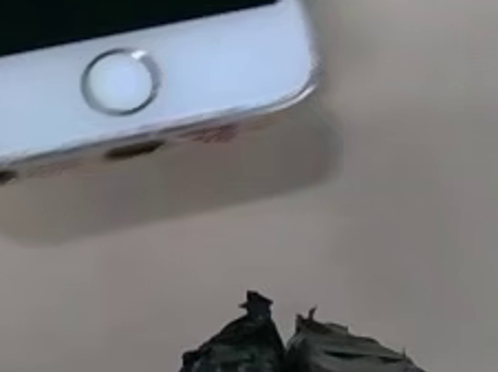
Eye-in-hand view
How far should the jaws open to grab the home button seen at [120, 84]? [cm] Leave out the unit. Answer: 1.1
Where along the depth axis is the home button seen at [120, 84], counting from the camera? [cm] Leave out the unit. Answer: 12.3
